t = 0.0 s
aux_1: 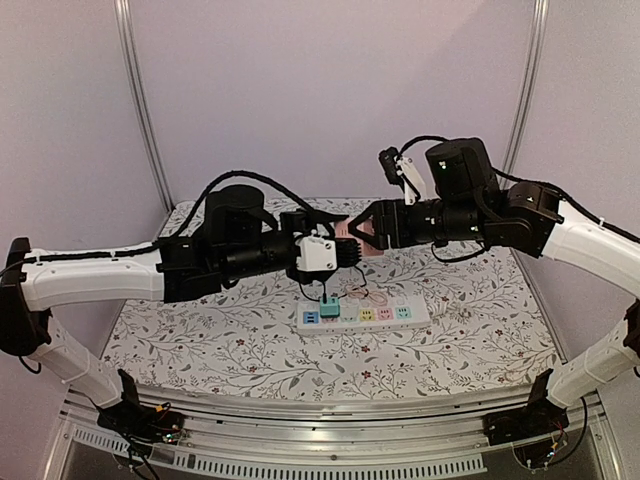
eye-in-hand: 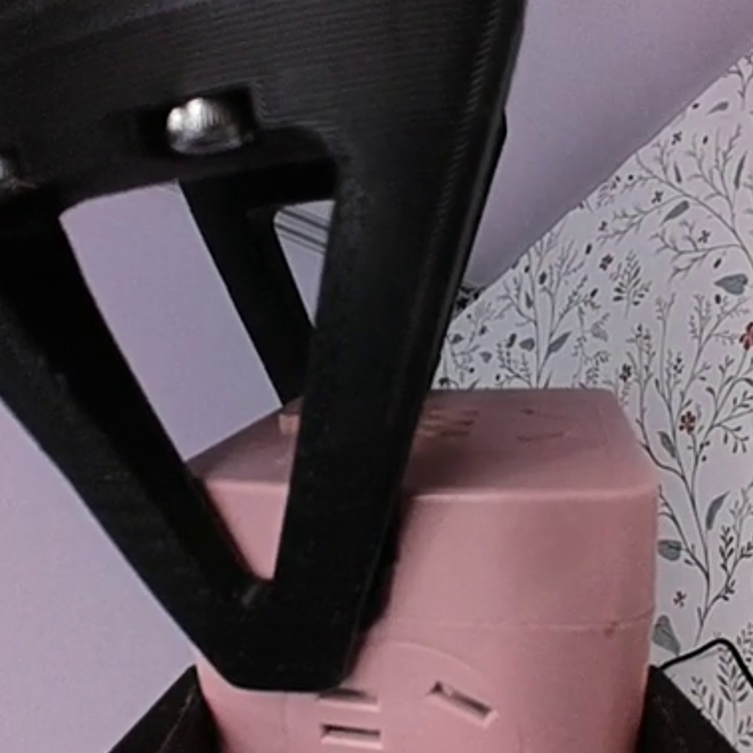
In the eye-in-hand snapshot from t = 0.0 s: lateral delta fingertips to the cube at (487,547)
right: 0.007 m
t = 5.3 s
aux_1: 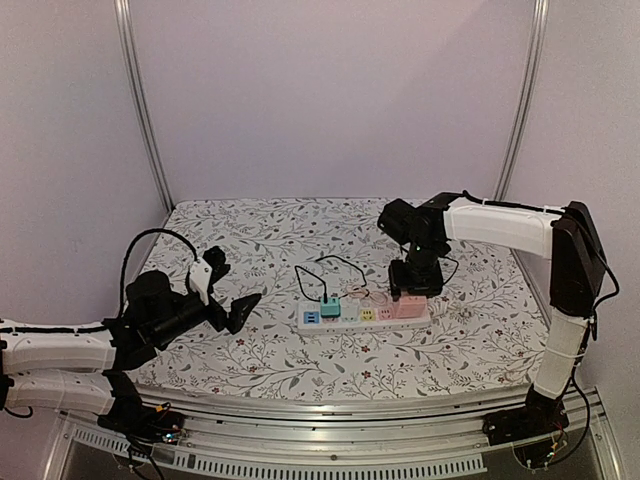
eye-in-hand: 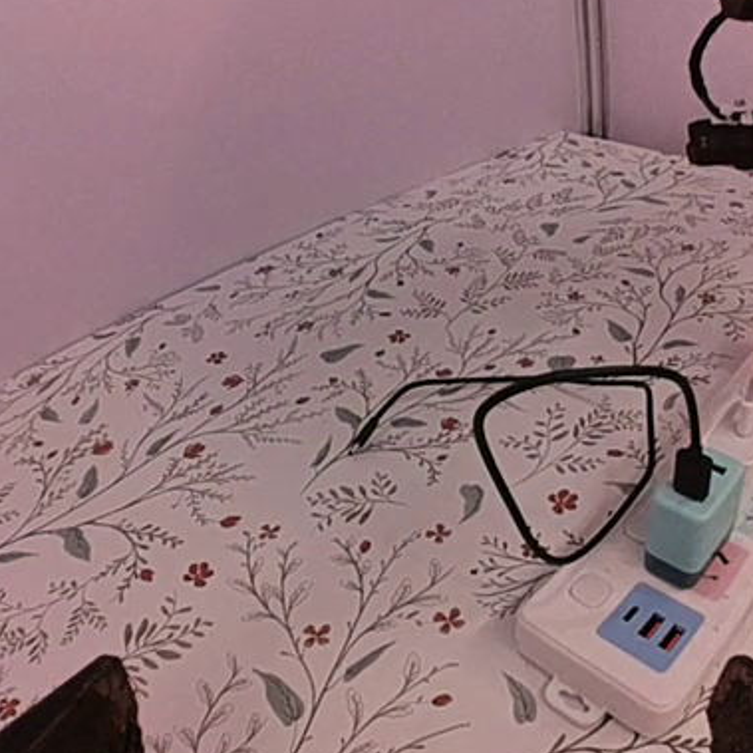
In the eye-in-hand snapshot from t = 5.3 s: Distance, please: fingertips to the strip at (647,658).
0.180 m
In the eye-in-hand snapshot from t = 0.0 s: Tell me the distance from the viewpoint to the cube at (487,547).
0.068 m
